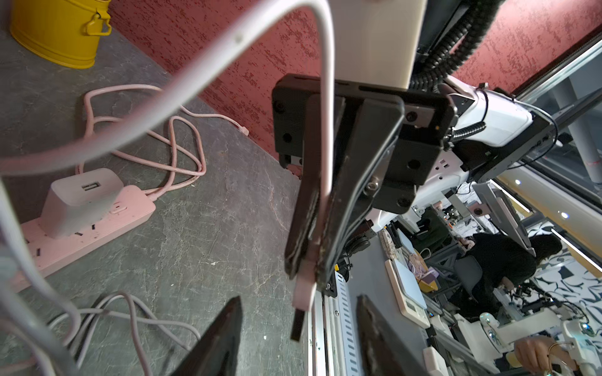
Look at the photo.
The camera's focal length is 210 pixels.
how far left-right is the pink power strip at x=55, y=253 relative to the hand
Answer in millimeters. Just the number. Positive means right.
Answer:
-222
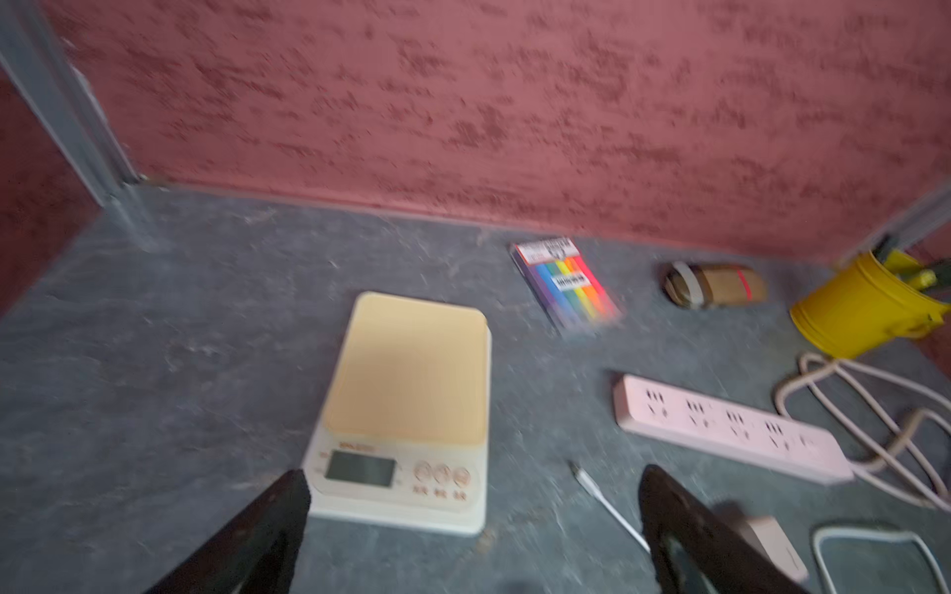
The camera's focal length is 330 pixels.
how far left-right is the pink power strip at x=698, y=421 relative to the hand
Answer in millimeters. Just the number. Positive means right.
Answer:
218
